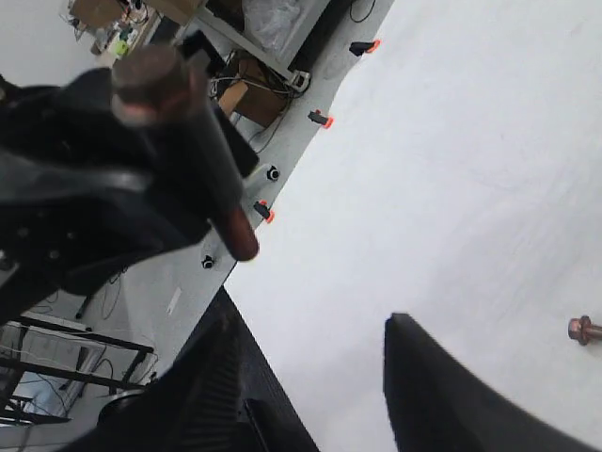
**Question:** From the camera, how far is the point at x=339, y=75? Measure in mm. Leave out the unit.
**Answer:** 2060

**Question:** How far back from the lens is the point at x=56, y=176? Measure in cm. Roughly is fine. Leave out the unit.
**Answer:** 11

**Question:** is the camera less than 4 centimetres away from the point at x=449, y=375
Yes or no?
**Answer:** no

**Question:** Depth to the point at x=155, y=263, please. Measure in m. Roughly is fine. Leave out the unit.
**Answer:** 2.58

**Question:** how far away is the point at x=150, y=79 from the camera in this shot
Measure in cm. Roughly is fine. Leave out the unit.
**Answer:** 10

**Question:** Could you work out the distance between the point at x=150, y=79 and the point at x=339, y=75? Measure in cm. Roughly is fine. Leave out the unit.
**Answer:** 205

